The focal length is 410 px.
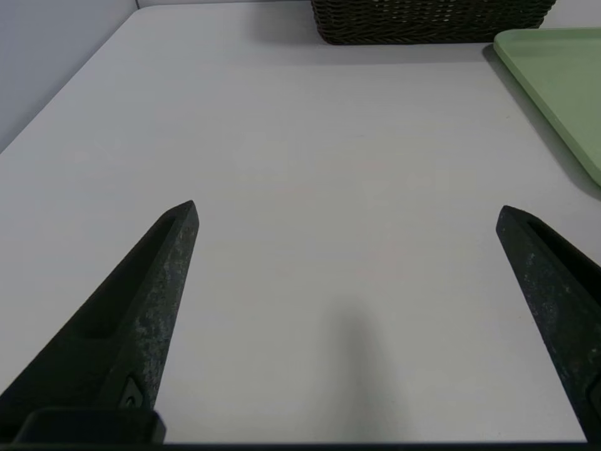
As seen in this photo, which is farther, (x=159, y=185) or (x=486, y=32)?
(x=486, y=32)

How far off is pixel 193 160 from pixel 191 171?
15 mm

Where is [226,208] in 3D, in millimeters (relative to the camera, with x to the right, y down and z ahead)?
(-47, -11, 260)

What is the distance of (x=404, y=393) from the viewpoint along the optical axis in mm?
170

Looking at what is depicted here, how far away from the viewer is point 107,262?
234 mm

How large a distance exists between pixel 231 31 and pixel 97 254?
0.348 m

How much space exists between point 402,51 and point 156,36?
288mm

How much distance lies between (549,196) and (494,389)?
142 mm

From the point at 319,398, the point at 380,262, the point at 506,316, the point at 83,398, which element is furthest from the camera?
the point at 380,262

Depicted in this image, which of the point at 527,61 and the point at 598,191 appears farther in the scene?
the point at 527,61

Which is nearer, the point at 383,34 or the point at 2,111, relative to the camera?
the point at 2,111

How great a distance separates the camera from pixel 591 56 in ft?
1.268

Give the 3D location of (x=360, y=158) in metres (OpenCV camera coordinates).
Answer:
(0.043, -0.048, 0.289)

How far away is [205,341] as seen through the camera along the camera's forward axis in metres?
0.193

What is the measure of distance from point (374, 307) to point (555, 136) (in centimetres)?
21.3

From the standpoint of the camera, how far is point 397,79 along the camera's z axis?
1.227 feet

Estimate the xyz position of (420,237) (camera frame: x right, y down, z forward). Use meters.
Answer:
(0.070, 0.007, 0.232)

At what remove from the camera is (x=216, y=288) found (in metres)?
0.215

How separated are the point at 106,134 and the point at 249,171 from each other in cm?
13.5

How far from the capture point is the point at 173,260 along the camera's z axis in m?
0.102

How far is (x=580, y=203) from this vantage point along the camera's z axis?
244 mm

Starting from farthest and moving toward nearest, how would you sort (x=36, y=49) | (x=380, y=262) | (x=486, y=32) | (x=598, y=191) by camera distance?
(x=486, y=32), (x=36, y=49), (x=598, y=191), (x=380, y=262)

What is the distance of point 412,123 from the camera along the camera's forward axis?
0.319 meters
